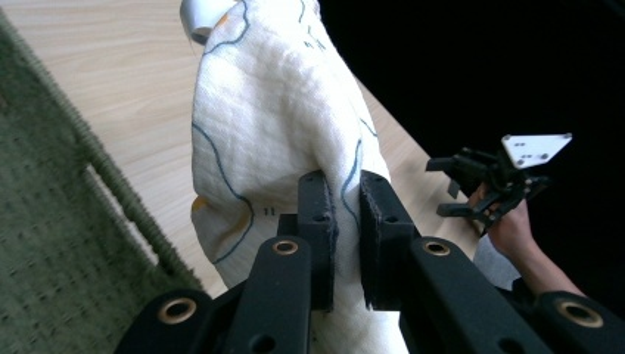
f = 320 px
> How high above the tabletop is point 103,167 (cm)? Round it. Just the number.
12
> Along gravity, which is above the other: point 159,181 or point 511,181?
point 511,181
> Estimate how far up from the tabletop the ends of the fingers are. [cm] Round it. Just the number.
21
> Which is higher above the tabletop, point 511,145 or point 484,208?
point 511,145
